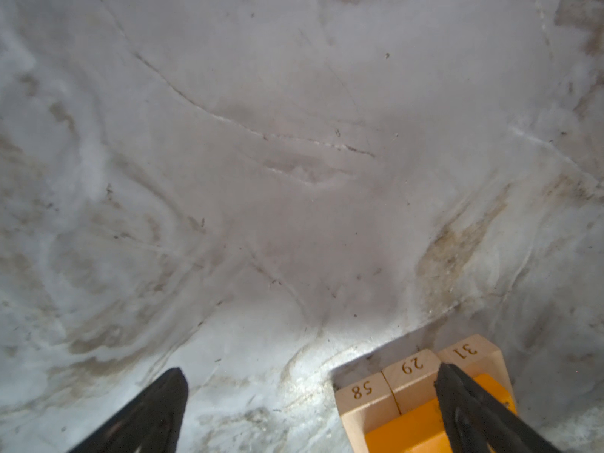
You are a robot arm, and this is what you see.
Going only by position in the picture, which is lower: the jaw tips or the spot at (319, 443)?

The spot at (319, 443).

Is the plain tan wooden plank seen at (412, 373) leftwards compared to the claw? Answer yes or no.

No.

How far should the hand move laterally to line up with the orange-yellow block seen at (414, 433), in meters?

0.041 meters to the right.

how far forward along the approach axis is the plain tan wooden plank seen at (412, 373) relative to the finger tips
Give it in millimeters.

About 14 millimeters.

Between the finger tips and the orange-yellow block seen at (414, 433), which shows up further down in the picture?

The orange-yellow block seen at (414, 433).

